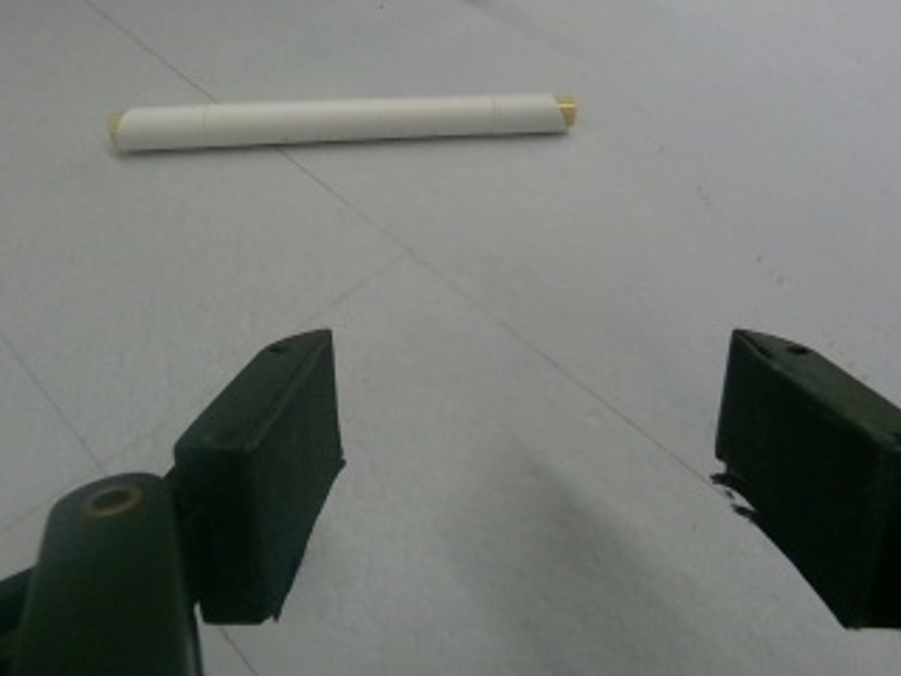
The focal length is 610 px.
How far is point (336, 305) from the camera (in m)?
0.163
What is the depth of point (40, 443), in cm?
13.5
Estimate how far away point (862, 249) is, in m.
0.190
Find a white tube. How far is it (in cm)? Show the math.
Pixel: (221, 125)
Edges: (111, 130), (575, 110)
Apparent size = sqrt((575 - 111)^2 + (130 - 110)^2) = 464 px
True size ≈ 14.7 cm
Depth = focal length * true size / apparent size = 610 * 14.7 / 464 = 19.3 cm
